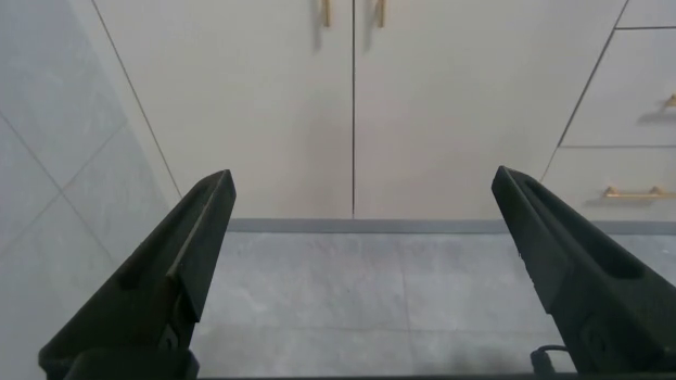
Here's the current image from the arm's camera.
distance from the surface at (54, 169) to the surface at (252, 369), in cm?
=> About 49.5 cm
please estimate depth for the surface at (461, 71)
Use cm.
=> About 59.5 cm
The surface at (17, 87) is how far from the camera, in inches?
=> About 18.3 in
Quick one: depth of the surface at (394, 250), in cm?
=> About 90.3 cm
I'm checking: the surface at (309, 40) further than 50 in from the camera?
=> No
